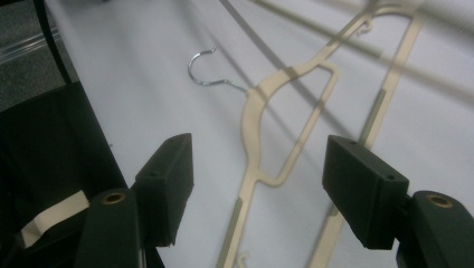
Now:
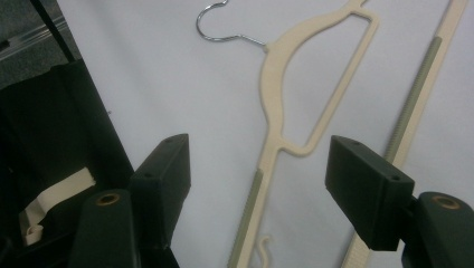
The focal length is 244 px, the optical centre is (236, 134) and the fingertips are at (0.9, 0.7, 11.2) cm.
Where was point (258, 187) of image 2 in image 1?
[238, 213]
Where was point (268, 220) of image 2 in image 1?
[246, 240]
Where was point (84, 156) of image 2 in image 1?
[80, 181]
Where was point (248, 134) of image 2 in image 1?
[231, 167]
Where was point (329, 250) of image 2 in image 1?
[294, 265]
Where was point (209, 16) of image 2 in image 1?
[199, 62]
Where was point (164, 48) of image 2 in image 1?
[160, 88]
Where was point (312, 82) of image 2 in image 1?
[284, 123]
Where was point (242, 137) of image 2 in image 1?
[225, 170]
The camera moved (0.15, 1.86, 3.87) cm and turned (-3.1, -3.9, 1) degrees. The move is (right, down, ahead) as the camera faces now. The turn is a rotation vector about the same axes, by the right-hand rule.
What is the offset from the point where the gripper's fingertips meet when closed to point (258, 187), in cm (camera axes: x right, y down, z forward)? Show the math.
In image 1: (238, 213)
Lens distortion: small
With the camera's turn undone = (238, 213) rotated by (3.1, 3.9, -1) degrees = (256, 199)
Parallax in y = 199 − 187 = 12 px
Pixels from centre = 199 − 134 = 65 px
Depth = (focal length × move down − pixels from centre × move ahead) ÷ parallax = (244 × 1.86 − 65 × 3.87) ÷ 12 = (453.84 − 251.55) ÷ 12 = 202.29 ÷ 12 = 16.9 cm
Right of the camera = (x − centre x) × depth ÷ focal length = (258 − 236) × 16.9 ÷ 244 = 1.5 cm
Down from the camera = (y − centre y) × depth ÷ focal length = (187 − 134) × 16.9 ÷ 244 = 3.7 cm
Offset = (right, down, depth) − fingertips = (1.5, 3.7, 16.9) − (0.9, 0.7, 11.2) = (0.6, 3.0, 5.7) cm
If I closed now, would that point be between the fingertips? no
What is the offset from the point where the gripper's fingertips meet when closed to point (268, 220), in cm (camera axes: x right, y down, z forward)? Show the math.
In image 1: (246, 240)
Lens distortion: small
With the camera's turn undone = (246, 240) rotated by (3.1, 3.9, -1) degrees = (264, 225)
Parallax in y = 225 − 220 = 5 px, too small to triangulate
Estimated depth ≈ 16.6 cm
Right of the camera = (x − centre x) × depth ÷ focal length = (268 − 236) × 16.6 ÷ 244 = 2.2 cm
Down from the camera = (y − centre y) × depth ÷ focal length = (220 − 134) × 16.6 ÷ 244 = 5.9 cm
Offset = (right, down, depth) − fingertips = (2.2, 5.9, 16.6) − (0.9, 0.7, 11.2) = (1.3, 5.2, 5.4) cm
If I closed now, would that point be between the fingertips? no
